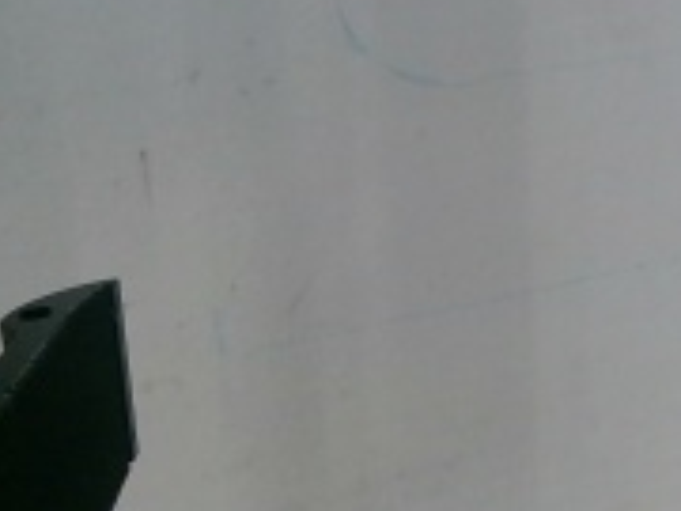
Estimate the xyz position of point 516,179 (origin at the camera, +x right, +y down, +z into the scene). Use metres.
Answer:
(0.058, -0.025, 0.271)

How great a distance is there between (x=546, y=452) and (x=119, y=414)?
21.5cm

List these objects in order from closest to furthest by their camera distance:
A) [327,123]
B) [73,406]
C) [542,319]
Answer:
[73,406], [327,123], [542,319]

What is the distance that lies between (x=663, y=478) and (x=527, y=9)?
7.02 inches

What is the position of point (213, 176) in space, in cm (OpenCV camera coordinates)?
(-3.8, -2.4, 24.8)

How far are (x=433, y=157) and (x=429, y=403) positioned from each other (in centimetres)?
8.2

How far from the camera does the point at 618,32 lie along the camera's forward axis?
0.891 feet

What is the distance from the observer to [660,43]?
0.276m

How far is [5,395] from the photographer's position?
74 millimetres

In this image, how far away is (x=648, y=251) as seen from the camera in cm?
28.7

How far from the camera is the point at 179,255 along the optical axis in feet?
0.817

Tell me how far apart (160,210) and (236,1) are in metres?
0.065

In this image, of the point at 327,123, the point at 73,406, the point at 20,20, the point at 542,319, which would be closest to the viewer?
the point at 73,406

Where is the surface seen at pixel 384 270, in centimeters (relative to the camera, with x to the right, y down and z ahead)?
(1.4, 0.5, 26.5)

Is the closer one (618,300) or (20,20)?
(20,20)

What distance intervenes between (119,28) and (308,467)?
147 millimetres

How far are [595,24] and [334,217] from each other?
0.108m

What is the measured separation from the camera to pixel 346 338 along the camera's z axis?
0.265 m

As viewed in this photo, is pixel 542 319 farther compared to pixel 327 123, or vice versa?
pixel 542 319

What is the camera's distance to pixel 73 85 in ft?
0.771

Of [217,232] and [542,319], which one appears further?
[542,319]

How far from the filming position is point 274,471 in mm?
266

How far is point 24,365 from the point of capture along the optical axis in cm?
7.9
